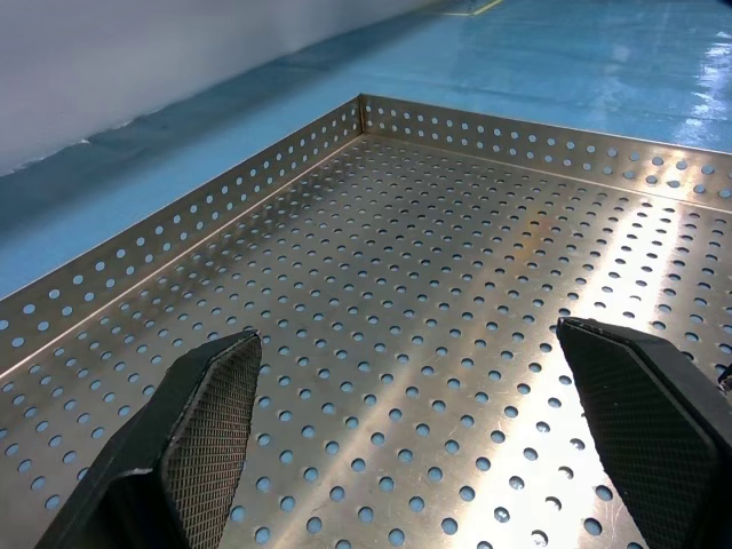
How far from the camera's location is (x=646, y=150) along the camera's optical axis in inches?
13.14

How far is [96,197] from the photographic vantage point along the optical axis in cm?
43.5

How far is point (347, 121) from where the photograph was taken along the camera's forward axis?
17.65 inches

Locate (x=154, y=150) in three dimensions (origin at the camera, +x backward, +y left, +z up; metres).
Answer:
(-0.503, 0.235, 0.144)

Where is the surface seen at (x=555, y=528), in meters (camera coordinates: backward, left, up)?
(-0.178, -0.076, -0.100)

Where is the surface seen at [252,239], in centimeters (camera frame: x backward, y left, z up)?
(-34.9, 8.7, 3.0)

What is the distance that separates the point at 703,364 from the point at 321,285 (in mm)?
219

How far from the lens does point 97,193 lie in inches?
17.32

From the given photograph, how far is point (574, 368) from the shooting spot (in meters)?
0.099

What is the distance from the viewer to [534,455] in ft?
0.671

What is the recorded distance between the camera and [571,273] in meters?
0.286

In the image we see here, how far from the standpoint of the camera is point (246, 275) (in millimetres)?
317

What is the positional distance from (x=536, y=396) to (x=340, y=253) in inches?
6.39

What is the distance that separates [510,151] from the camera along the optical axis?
0.394 m

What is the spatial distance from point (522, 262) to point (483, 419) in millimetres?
122

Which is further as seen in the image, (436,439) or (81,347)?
(81,347)

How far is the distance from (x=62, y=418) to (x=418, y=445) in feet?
0.616

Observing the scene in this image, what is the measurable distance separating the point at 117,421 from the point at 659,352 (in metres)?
0.246

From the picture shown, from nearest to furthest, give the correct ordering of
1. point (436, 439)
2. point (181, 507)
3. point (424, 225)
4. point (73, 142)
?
point (181, 507) → point (436, 439) → point (424, 225) → point (73, 142)

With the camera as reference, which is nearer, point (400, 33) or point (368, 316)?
point (368, 316)

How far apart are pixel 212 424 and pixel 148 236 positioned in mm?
279

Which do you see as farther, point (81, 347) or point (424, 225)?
point (424, 225)

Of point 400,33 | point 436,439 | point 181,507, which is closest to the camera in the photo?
point 181,507
